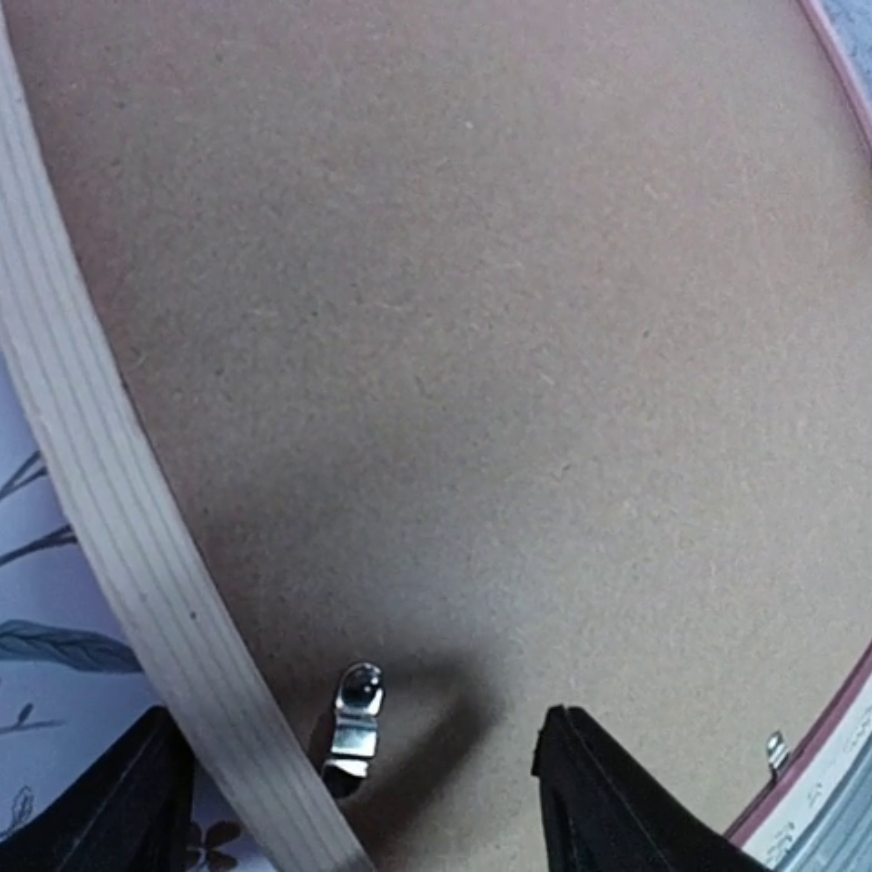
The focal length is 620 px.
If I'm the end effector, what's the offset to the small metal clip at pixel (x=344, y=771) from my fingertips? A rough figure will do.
4 mm to the left / 10 mm down / 0 mm forward.
